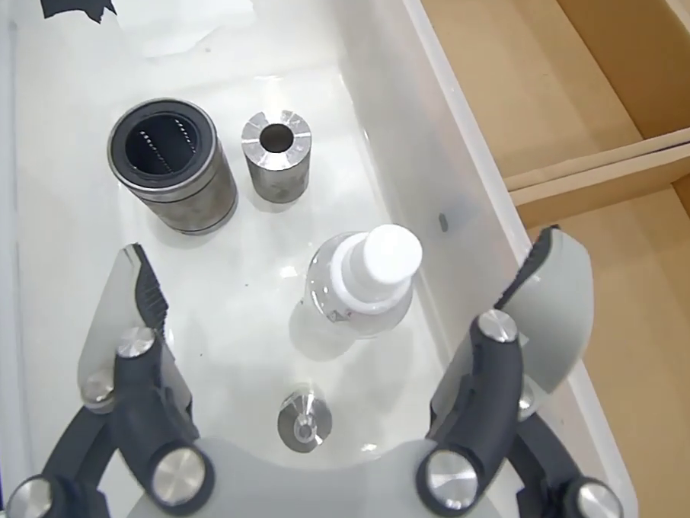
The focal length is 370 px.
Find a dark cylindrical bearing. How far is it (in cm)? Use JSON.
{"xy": [166, 154], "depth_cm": 20.1}
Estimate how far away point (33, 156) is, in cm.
16.1
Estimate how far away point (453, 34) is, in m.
0.290
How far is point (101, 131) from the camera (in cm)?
24.4
